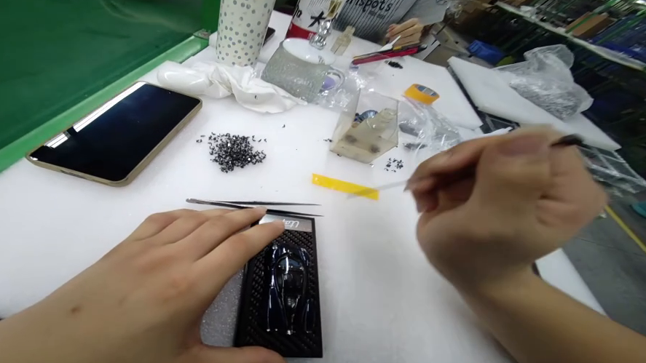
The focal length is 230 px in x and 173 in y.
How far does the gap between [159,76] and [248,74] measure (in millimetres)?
117

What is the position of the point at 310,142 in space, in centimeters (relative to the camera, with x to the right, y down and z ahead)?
(-1.9, -6.5, 29.5)

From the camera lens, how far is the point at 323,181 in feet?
0.859

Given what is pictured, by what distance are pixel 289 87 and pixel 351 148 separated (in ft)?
0.522

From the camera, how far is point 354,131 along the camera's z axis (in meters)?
0.286

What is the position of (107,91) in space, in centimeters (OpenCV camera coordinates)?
(-24.9, -14.2, 21.1)

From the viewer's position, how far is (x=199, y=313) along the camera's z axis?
9.9cm

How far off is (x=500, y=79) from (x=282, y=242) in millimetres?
1021

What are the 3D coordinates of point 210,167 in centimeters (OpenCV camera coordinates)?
(-10.8, -1.8, 20.1)

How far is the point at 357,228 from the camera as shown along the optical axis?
235 millimetres

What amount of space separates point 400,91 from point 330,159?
0.347m

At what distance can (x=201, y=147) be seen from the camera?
0.694 ft

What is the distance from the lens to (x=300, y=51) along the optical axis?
1.011 feet

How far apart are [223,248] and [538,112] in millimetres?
993

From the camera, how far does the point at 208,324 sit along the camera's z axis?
0.420 feet

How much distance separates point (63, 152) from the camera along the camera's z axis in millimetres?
781

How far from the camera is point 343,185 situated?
10.70 inches
